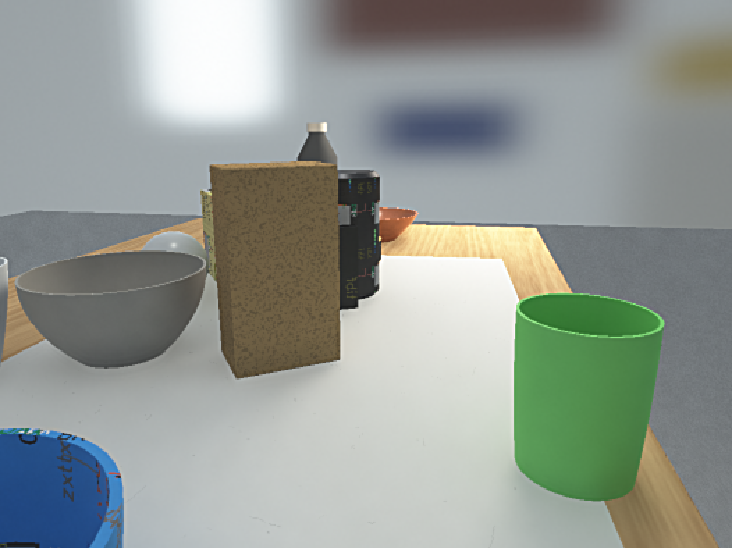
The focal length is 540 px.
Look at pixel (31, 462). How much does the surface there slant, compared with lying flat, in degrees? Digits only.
84
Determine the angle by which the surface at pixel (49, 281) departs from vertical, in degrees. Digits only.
11
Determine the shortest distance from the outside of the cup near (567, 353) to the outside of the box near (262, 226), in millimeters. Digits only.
140
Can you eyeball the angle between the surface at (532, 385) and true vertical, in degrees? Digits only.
2
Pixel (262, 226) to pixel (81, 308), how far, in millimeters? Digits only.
123
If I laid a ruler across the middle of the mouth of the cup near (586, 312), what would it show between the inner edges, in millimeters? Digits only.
59
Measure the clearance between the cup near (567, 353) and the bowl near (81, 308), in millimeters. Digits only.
221
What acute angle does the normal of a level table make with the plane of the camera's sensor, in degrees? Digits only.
15
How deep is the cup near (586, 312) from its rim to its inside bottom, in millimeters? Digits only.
76
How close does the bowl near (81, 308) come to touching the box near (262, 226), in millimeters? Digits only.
11
